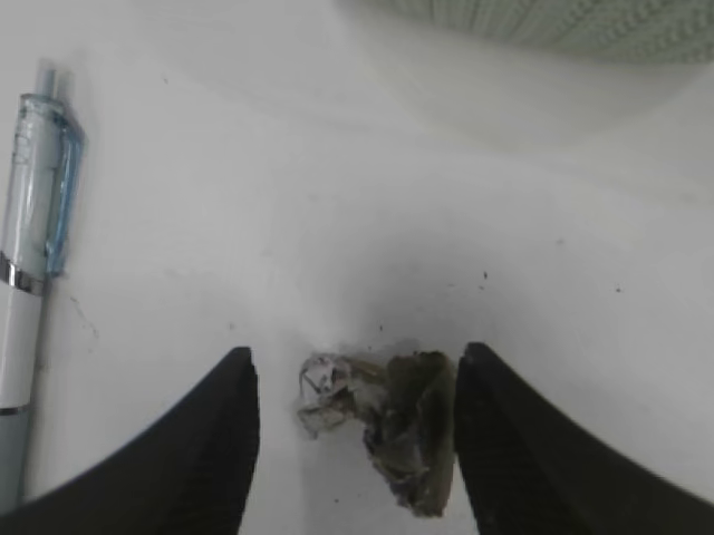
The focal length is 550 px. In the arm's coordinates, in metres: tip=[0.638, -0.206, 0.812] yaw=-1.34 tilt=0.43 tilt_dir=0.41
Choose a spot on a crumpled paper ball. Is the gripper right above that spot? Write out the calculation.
Crumpled paper ball: pixel (385, 429)
Where the gripper would land: (360, 340)
Error right in the picture ≈ 0.007 m
Error up in the picture ≈ -0.014 m
Picture right, in the arm's axes = (cos(yaw), sin(yaw)) = (cos(-1.34), sin(-1.34)) = (0.229, -0.973)
Picture up, in the arm's axes = (-sin(yaw), cos(yaw)) = (0.973, 0.229)
Move = error right × picture right + error up × picture up = 0.007 × (0.229, -0.973) + (-0.014) × (0.973, 0.229) = (-0.012, -0.010) m
Target = tip + move = (0.638, -0.206) + (-0.012, -0.010) = (0.626, -0.216) m
Distance to move = √((-0.012)² + (-0.010)²) = 0.016 m
Lined up (within 0.02 m)? 0.016 < 0.02, so yes
